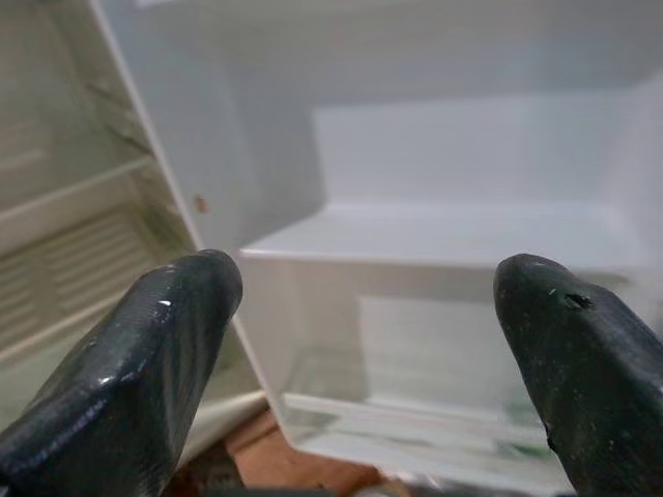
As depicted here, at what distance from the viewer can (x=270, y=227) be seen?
416mm

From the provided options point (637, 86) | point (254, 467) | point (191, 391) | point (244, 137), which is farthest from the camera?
point (254, 467)

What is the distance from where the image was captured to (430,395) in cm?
55.7

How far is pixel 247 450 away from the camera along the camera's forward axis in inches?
27.68

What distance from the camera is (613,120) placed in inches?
11.60

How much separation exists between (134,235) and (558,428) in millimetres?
736

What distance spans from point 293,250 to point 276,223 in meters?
0.047

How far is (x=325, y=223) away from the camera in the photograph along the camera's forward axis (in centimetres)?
40.7

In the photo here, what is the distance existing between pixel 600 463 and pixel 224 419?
0.714 m

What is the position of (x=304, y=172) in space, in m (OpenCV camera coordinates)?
(-0.030, -0.074, 0.417)

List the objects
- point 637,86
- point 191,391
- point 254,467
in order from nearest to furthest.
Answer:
point 191,391 < point 637,86 < point 254,467

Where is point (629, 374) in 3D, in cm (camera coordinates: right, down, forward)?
(4.3, 1.9, 5.9)

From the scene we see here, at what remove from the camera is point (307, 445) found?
0.593m

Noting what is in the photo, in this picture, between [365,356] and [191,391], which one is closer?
[191,391]

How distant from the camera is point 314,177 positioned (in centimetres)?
41.9

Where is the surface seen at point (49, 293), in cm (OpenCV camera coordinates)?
(-41.6, 7.0, 60.5)

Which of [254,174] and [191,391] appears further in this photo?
[254,174]

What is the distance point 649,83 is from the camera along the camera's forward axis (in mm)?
262

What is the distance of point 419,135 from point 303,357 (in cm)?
33.8

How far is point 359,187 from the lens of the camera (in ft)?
1.346

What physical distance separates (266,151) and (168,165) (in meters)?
0.101

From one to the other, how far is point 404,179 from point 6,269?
0.665m

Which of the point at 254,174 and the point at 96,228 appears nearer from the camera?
the point at 254,174
